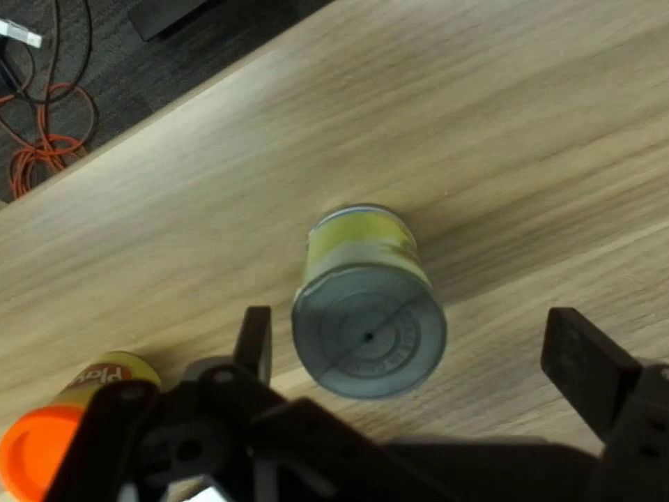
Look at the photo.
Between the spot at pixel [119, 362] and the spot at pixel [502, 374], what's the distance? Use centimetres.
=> 16.8
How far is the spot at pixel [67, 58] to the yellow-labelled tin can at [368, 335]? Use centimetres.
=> 133.5
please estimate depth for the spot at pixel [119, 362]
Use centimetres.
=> 22.2
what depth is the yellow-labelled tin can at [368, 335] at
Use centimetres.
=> 15.0
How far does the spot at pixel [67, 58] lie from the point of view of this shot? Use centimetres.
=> 120.8
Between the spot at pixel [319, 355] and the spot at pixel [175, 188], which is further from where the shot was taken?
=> spot at pixel [175, 188]
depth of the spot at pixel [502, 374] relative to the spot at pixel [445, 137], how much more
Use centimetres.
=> 3.5
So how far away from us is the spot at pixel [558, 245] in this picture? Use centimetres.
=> 20.5
